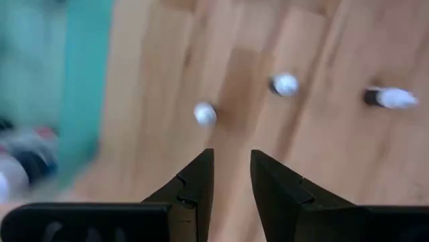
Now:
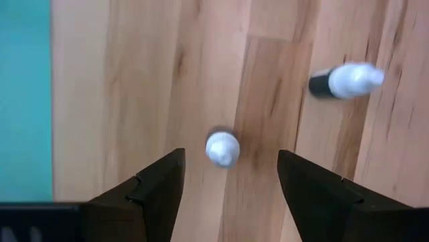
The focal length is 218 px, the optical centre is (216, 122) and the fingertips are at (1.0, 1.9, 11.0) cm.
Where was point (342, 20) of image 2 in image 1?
[297, 45]
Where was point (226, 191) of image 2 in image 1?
[205, 143]
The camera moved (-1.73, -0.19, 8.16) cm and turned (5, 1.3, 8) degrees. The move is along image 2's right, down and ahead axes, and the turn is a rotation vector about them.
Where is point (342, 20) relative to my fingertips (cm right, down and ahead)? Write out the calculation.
Same point in image 1: (297, 45)
Lens distortion: small
Corrected for the turn = (297, 45) rotated by (-5, -1.3, -8) degrees = (279, 57)
Shift in x = 279 − 342 = -63 px
Pixels from centre = 279 − 216 = 63 px
Depth = (focal length × move right − pixels from centre × move ahead) ÷ shift = (218 × (-1.73) − 63 × 8.16) ÷ (-63) = (-377.14 − 514.08) ÷ (-63) = -891.22 ÷ (-63) = 14.1 cm
Right of the camera ≈ 8.3 cm
Down from the camera ≈ -6.7 cm
Offset = (right, down, depth) − fingertips = (8.3, -6.7, 14.1) − (1.0, 1.9, 11.0) = (7.3, -8.6, 3.1) cm
Between the fingers? no
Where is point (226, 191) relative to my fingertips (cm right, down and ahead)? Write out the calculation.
Same point in image 1: (205, 143)
Lens distortion: small
Corrected for the turn = (205, 143) rotated by (-5, -1.3, -8) degrees = (204, 164)
Shift in y = 164 − 191 = -27 px
Pixels from centre = 164 − 122 = 42 px
Depth = (focal length × move down − pixels from centre × move ahead) ÷ shift = (218 × (-0.19) − 42 × 8.16) ÷ (-27) = (-41.42 − 342.72) ÷ (-27) = -384.14 ÷ (-27) = 14.2 cm
Right of the camera = (x − centre x) × depth ÷ focal length = (226 − 216) × 14.2 ÷ 218 = 0.7 cm
Down from the camera = (y − centre y) × depth ÷ focal length = (191 − 122) × 14.2 ÷ 218 = 4.5 cm
Offset = (right, down, depth) − fingertips = (0.7, 4.5, 14.2) − (1.0, 1.9, 11.0) = (-0.3, 2.6, 3.2) cm
Between the fingers? no
